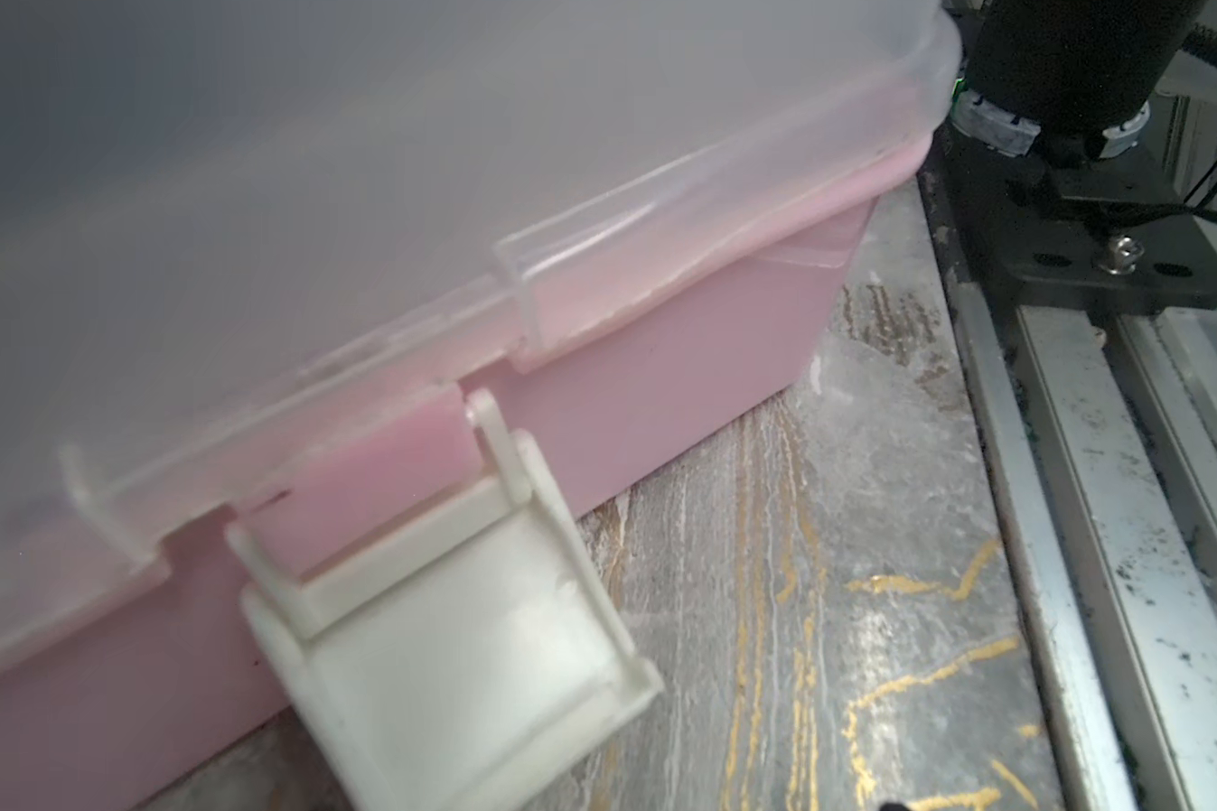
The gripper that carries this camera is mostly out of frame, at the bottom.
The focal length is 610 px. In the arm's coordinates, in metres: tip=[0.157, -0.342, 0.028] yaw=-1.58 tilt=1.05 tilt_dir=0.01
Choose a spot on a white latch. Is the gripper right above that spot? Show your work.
White latch: pixel (461, 668)
Going straight down, the gripper lands at: (619, 787)
Error right in the picture ≈ -0.025 m
Error up in the picture ≈ 0.013 m
Picture right, in the arm's axes = (cos(yaw), sin(yaw)) = (cos(-1.58), sin(-1.58)) = (-0.009, -1.000)
Picture up, in the arm's axes = (-sin(yaw), cos(yaw)) = (1.000, -0.009)
Move = error right · picture right + error up · picture up = -0.025 · (-0.009, -1.000) + 0.013 · (1.000, -0.009) = (0.013, 0.025) m
Goal = tip + move = (0.157, -0.342) + (0.013, 0.025) = (0.170, -0.317) m
Length of the move = √(0.013² + 0.025²) = 0.028 m
Lined up (within 0.02 m)? 0.028 ≥ 0.02, so no
